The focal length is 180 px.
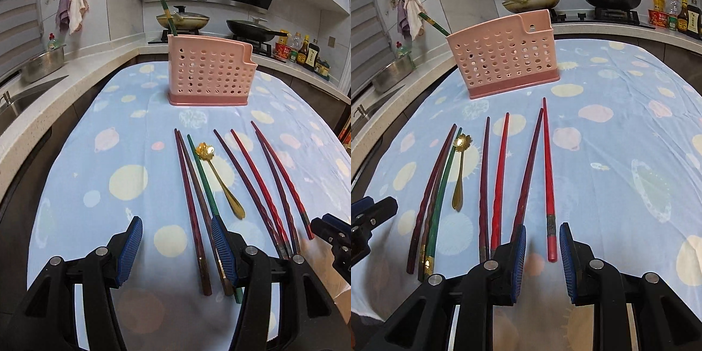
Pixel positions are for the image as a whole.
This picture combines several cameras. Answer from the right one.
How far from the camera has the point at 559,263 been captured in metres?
0.131

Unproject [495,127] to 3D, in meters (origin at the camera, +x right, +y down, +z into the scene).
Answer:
(-0.046, -0.068, 0.258)

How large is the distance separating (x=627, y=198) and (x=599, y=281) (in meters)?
0.108

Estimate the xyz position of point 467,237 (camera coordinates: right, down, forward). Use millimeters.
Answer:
(-57, 58, 163)

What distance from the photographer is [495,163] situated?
214 millimetres

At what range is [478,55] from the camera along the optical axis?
272 millimetres

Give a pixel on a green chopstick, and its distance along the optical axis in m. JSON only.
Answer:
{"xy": [442, 187], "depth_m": 0.212}

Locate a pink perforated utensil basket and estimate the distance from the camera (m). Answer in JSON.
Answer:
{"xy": [508, 53], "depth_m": 0.273}

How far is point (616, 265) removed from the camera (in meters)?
0.118

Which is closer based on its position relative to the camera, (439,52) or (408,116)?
(408,116)

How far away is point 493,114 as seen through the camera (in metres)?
0.281

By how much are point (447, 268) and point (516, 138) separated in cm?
17.0

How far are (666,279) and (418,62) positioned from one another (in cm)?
126.4

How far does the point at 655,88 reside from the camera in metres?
0.254

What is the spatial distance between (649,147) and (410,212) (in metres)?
0.303

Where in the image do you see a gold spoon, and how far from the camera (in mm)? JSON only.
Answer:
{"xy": [460, 169], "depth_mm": 223}

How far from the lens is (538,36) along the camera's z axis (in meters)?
0.249

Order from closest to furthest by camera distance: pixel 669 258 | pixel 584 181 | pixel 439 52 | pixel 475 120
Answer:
1. pixel 669 258
2. pixel 584 181
3. pixel 475 120
4. pixel 439 52

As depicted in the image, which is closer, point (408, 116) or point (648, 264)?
point (648, 264)

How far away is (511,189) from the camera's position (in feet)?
0.610
